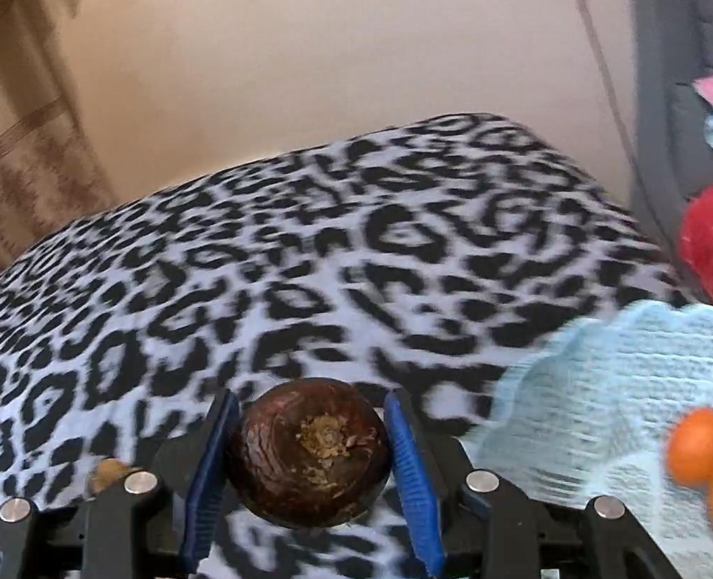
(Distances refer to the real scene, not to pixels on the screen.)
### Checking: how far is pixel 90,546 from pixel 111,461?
distance from pixel 90,546 to pixel 111,461 is roughly 21.4 cm

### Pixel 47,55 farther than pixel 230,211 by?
From the camera, pixel 47,55 is more distant than pixel 230,211 by 45.8 cm.

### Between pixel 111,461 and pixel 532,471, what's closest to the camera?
Looking at pixel 111,461 and pixel 532,471, what sits nearer the lens is pixel 532,471.

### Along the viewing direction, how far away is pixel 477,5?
The camera is separated from pixel 477,5 by 92.9 cm.

